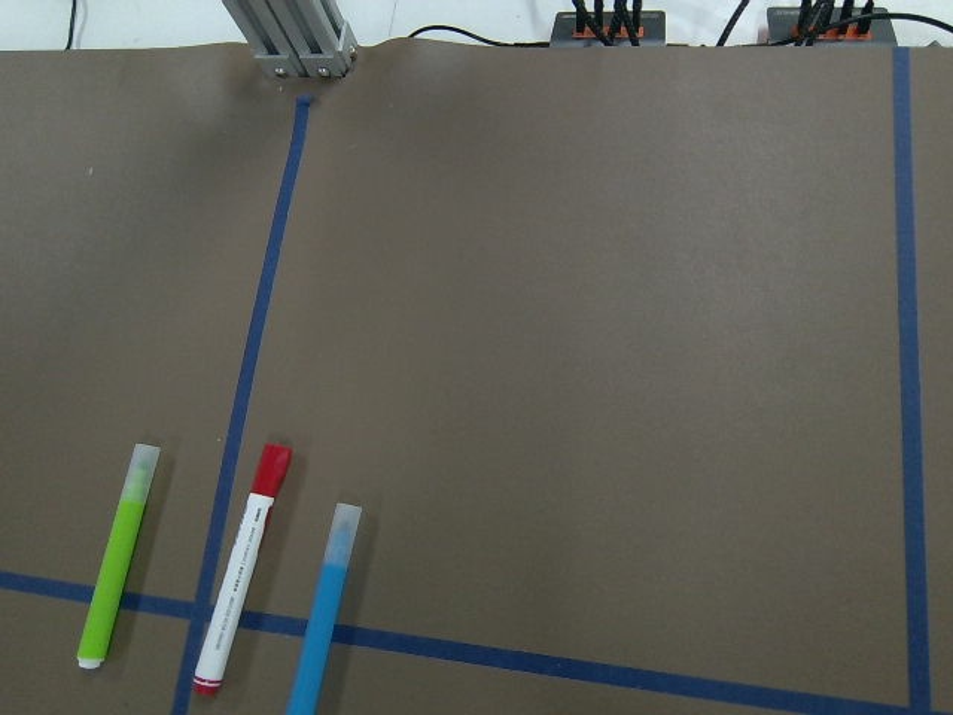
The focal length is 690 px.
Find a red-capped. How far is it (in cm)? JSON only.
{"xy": [276, 458], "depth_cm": 42.1}
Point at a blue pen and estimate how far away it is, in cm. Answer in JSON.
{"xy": [306, 691], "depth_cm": 37.9}
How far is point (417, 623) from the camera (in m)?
0.392
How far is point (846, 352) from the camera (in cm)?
39.7
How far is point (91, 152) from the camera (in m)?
0.521
